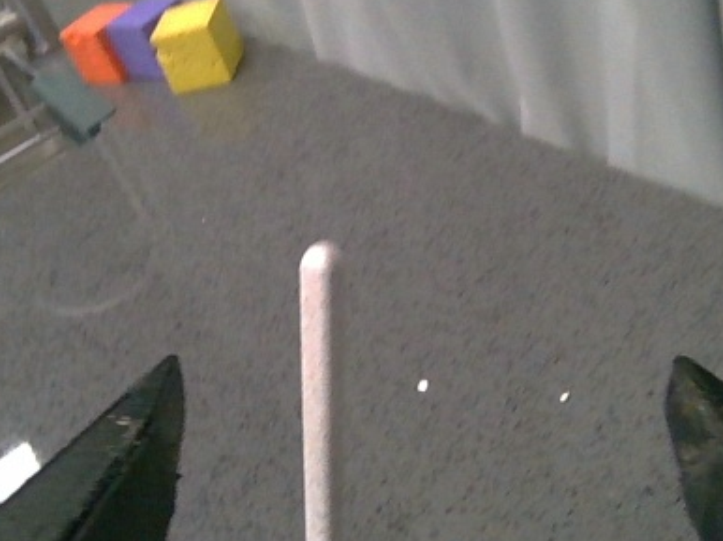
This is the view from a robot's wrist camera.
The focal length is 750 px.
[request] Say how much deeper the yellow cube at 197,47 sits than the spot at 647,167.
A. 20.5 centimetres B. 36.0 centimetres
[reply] A. 20.5 centimetres
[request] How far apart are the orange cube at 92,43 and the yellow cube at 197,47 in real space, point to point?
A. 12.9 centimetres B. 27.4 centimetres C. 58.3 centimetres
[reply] A. 12.9 centimetres
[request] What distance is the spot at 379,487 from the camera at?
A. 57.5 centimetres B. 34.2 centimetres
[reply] B. 34.2 centimetres
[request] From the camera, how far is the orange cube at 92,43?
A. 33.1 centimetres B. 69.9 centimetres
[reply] B. 69.9 centimetres
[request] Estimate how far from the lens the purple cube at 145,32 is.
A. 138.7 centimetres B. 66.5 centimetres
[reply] B. 66.5 centimetres
